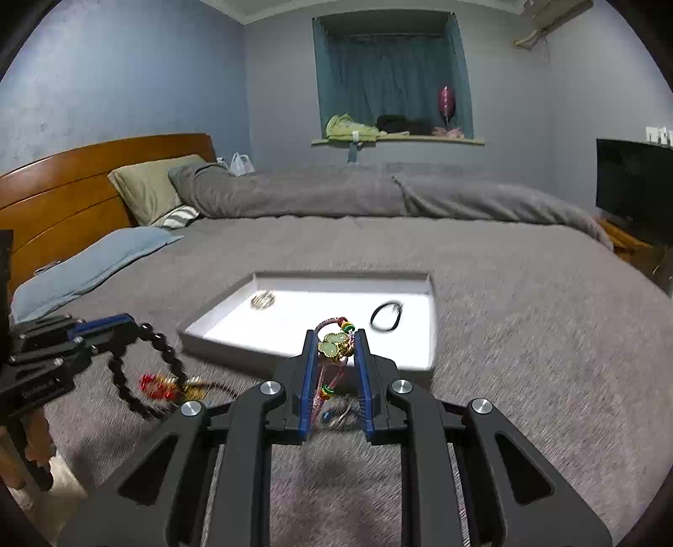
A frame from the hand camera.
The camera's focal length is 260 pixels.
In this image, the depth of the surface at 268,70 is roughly 192.1 cm.
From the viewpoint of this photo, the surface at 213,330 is 33.4 cm away.
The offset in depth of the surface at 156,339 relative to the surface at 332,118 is -201.8 cm.
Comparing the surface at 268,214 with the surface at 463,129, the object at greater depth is the surface at 463,129.
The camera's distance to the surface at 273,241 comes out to 69.6 cm.
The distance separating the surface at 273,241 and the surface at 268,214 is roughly 31.2 cm.
